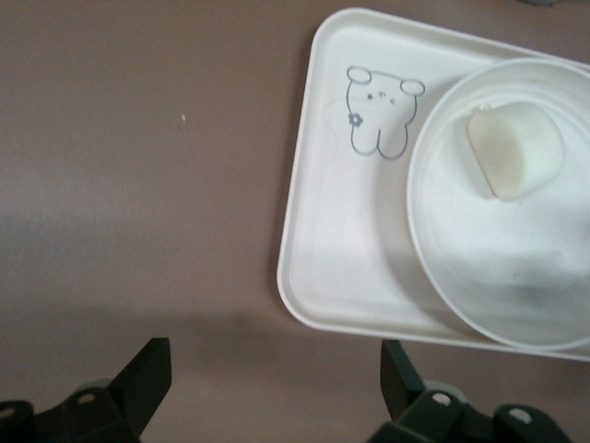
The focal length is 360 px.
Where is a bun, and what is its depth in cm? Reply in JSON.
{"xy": [516, 148], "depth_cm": 23.7}
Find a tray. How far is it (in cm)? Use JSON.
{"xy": [340, 240], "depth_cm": 24.6}
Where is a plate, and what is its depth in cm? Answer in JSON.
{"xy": [480, 277], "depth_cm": 26.0}
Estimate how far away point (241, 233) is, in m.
0.236
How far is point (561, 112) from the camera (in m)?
0.277
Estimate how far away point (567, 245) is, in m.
0.272
